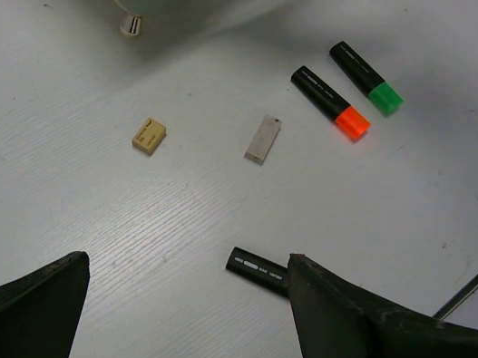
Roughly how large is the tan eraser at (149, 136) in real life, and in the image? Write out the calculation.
Actual size ≈ 3.5 cm
Endpoints: (139, 150), (159, 123)
Size in the image = sqrt((159 - 139)^2 + (150 - 123)^2) = 34 px
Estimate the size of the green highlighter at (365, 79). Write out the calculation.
Actual size ≈ 10.5 cm
Endpoints: (333, 47), (395, 109)
Size in the image = sqrt((395 - 333)^2 + (109 - 47)^2) = 88 px
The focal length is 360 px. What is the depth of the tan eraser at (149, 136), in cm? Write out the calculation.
Distance = focal length * actual size / size in the image = 360 * 3.5 / 34 = 37.1 cm
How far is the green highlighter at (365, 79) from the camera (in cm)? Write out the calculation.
Distance = focal length * actual size / size in the image = 360 * 10.5 / 88 = 43.0 cm
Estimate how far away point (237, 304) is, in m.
0.340
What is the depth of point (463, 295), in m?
0.366
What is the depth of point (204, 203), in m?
0.365
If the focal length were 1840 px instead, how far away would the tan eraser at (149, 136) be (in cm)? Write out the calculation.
Distance = focal length * actual size / size in the image = 1840 * 3.5 / 34 = 189.4 cm
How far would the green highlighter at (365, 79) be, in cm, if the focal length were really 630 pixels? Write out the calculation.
Distance = focal length * actual size / size in the image = 630 * 10.5 / 88 = 75.2 cm
